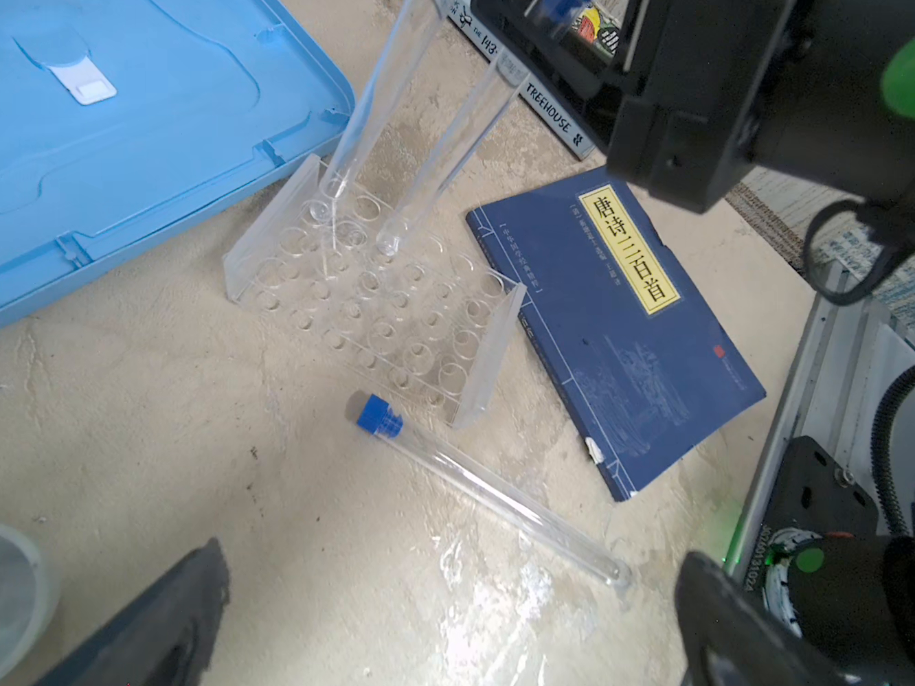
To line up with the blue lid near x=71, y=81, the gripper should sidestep left.
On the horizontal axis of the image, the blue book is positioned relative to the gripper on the right.
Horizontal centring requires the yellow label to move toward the left.
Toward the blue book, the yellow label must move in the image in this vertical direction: down.
